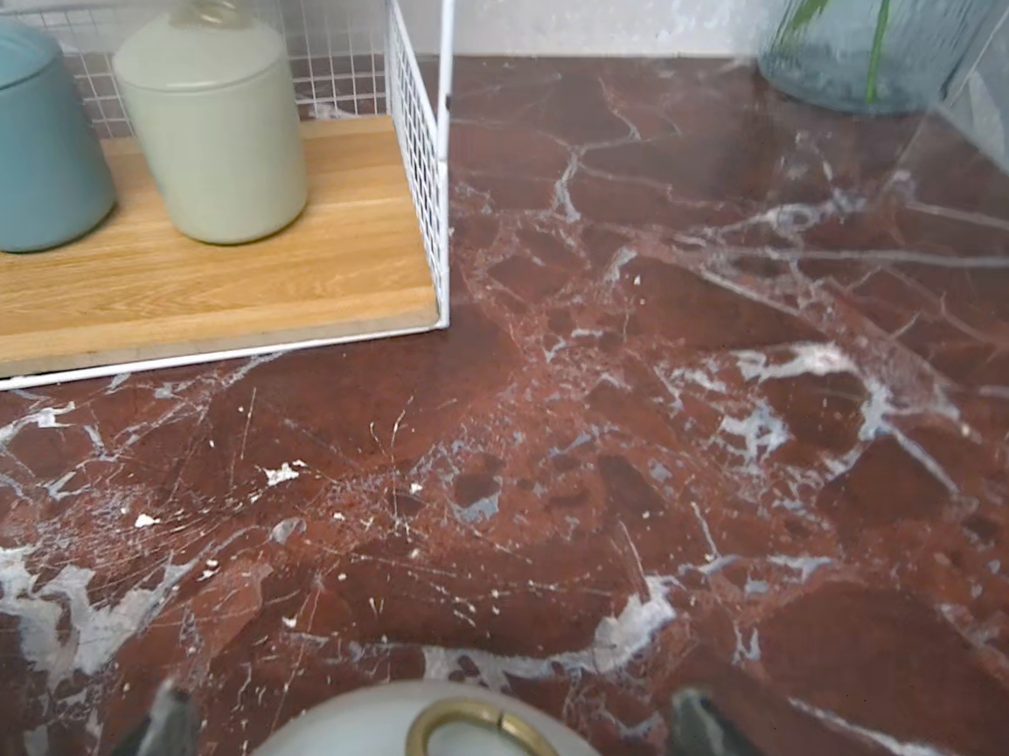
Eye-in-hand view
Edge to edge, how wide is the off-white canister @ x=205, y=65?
2.8 in
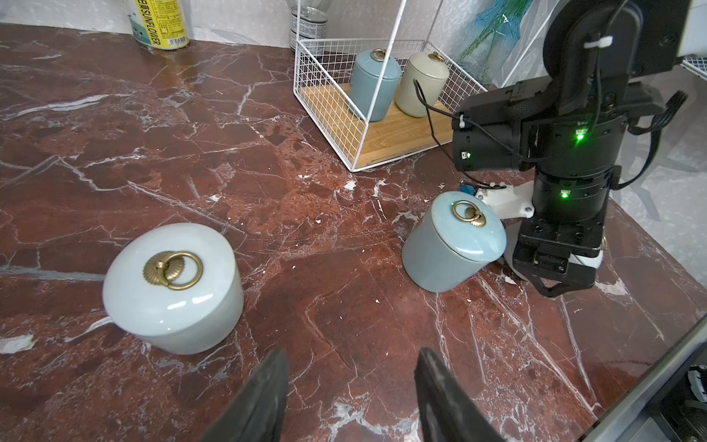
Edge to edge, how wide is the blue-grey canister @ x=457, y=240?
2.9 in
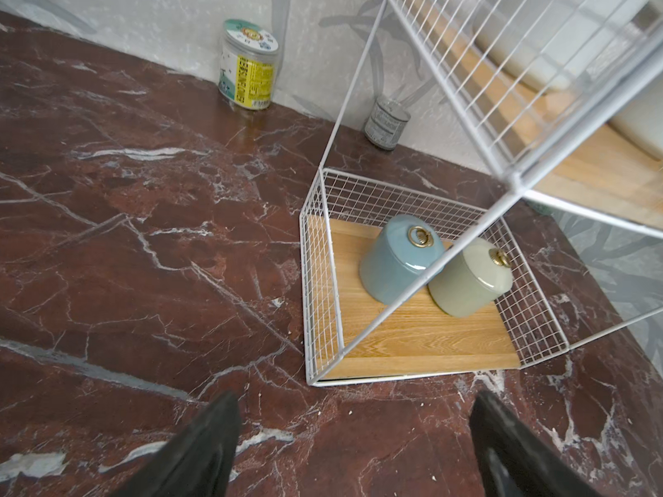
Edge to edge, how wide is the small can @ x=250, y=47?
3.1 in
